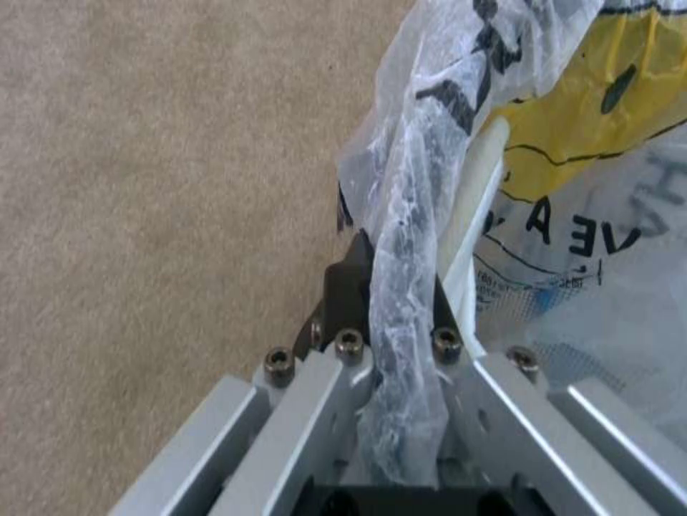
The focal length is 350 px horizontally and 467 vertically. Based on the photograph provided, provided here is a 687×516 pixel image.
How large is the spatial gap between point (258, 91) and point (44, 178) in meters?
0.26

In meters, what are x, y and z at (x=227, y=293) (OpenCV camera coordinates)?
(-0.129, 0.027, 0.378)

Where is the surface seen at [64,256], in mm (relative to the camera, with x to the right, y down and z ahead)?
(-296, -3, 360)

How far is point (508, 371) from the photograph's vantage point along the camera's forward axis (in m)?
0.08

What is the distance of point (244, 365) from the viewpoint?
0.36 meters

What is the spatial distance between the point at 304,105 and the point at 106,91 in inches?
9.88

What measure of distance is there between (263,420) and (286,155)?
0.39 m

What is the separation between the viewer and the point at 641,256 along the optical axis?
0.18 m

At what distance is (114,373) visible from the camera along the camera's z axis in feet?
1.09

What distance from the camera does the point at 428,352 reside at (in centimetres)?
9.5

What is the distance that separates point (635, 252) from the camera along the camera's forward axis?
0.590 ft

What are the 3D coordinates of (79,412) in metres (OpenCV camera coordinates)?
(-0.247, 0.105, 0.317)

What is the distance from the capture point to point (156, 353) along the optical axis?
34.6cm

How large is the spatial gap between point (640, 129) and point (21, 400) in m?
0.47

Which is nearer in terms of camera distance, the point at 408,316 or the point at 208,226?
the point at 408,316

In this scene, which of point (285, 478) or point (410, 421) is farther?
point (410, 421)

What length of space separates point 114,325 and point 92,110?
0.22m

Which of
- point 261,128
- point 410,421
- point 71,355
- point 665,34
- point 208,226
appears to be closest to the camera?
point 410,421

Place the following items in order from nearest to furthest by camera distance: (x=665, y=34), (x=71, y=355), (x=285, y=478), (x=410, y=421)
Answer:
(x=285, y=478) → (x=410, y=421) → (x=665, y=34) → (x=71, y=355)

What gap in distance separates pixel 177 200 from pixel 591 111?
1.293 ft

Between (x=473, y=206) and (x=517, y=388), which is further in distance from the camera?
(x=473, y=206)

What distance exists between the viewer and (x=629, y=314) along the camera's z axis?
0.19m

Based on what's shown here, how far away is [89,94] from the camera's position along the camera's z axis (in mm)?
428
